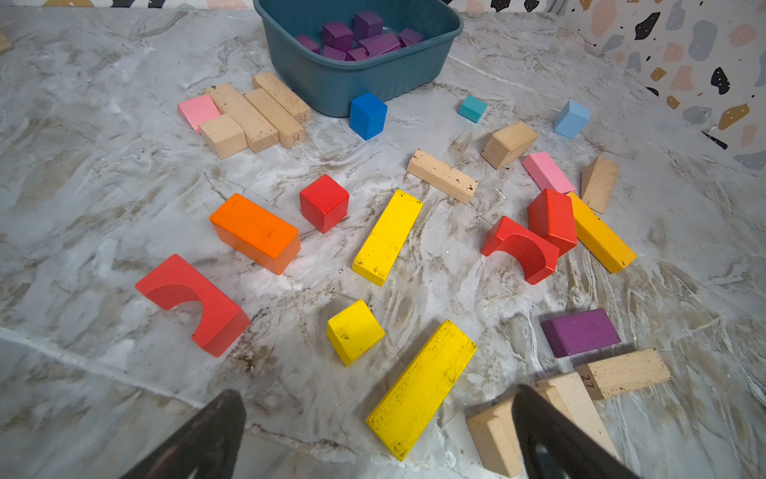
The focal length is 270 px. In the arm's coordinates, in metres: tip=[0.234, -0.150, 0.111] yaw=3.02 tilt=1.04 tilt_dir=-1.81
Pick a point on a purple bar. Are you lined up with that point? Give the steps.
Purple bar: pixel (583, 331)
Going straight down, the gripper lands at: (350, 413)
Error right in the image ~ 0.191 m
Error up in the image ~ 0.055 m
Image right, in the arm's axes = (cos(yaw), sin(yaw)) = (cos(3.02), sin(3.02)) = (-0.993, 0.121)
Image up, in the arm's axes = (-sin(yaw), cos(yaw)) = (-0.121, -0.993)
Move = error right * image right + error up * image up = 0.191 * (-0.993, 0.121) + 0.055 * (-0.121, -0.993) = (-0.196, -0.032) m
Goal = tip + move = (0.234, -0.150) + (-0.196, -0.032) = (0.038, -0.182) m
Length of the move = sqrt((-0.196)**2 + (-0.032)**2) = 0.199 m
Lined up (within 0.02 m)? 0.199 >= 0.02, so no
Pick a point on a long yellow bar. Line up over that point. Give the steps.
Long yellow bar: pixel (610, 250)
Going straight down, the gripper lands at: (350, 413)
Error right in the image ~ 0.257 m
Error up in the image ~ 0.134 m
Image right, in the arm's axes = (cos(yaw), sin(yaw)) = (cos(3.02), sin(3.02)) = (-0.993, 0.121)
Image up, in the arm's axes = (-sin(yaw), cos(yaw)) = (-0.121, -0.993)
Move = error right * image right + error up * image up = 0.257 * (-0.993, 0.121) + 0.134 * (-0.121, -0.993) = (-0.271, -0.102) m
Goal = tip + move = (0.234, -0.150) + (-0.271, -0.102) = (-0.037, -0.252) m
Length of the move = sqrt((-0.271)**2 + (-0.102)**2) = 0.290 m
Lined up before the move (within 0.02 m)? 0.290 >= 0.02, so no
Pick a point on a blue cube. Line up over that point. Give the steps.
Blue cube: pixel (573, 118)
Going straight down, the gripper lands at: (350, 413)
Error right in the image ~ 0.286 m
Error up in the image ~ 0.326 m
Image right, in the arm's axes = (cos(yaw), sin(yaw)) = (cos(3.02), sin(3.02)) = (-0.993, 0.121)
Image up, in the arm's axes = (-sin(yaw), cos(yaw)) = (-0.121, -0.993)
Move = error right * image right + error up * image up = 0.286 * (-0.993, 0.121) + 0.326 * (-0.121, -0.993) = (-0.323, -0.289) m
Goal = tip + move = (0.234, -0.150) + (-0.323, -0.289) = (-0.089, -0.439) m
Length of the move = sqrt((-0.323)**2 + (-0.289)**2) = 0.433 m
Lined up before the move (within 0.02 m)? 0.433 >= 0.02, so no
